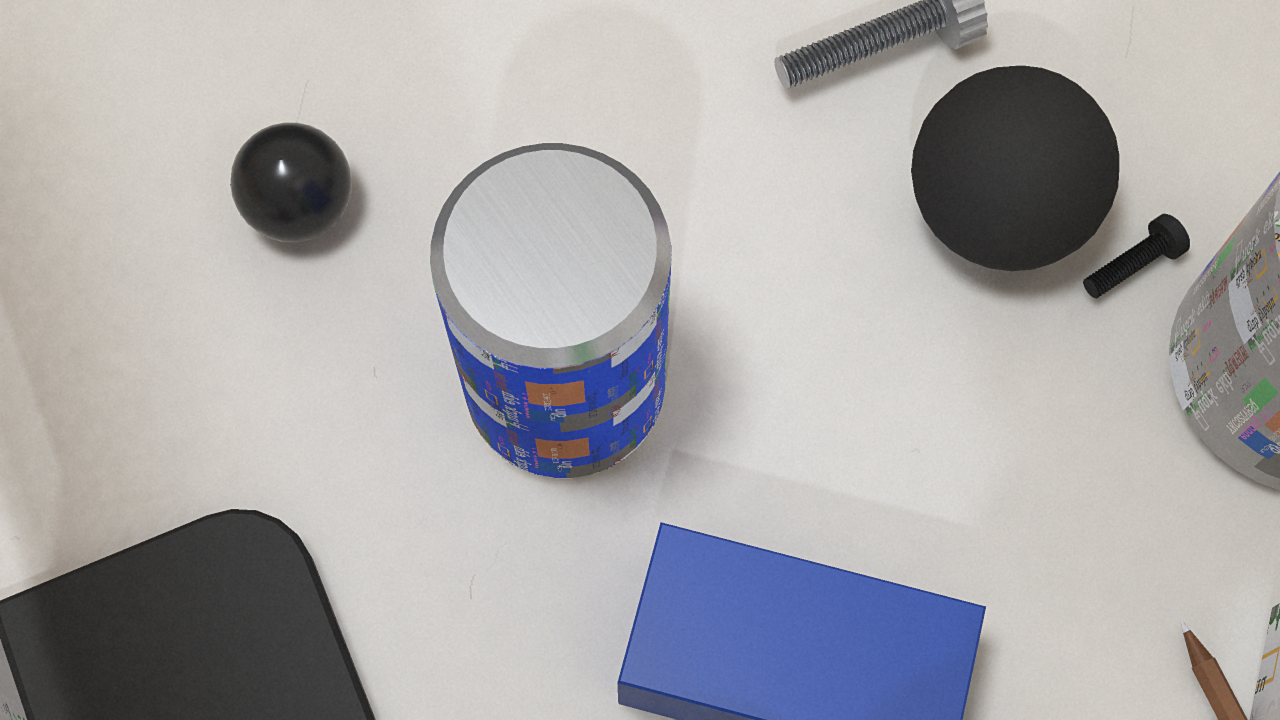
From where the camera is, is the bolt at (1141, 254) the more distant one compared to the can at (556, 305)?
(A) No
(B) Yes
B
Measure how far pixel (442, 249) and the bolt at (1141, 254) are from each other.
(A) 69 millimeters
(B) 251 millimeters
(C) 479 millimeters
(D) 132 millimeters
B
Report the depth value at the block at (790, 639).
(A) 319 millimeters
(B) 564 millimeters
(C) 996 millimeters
B
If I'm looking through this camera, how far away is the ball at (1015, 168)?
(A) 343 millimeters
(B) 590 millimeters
B
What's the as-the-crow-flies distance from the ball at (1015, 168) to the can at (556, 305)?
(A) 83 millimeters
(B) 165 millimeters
B
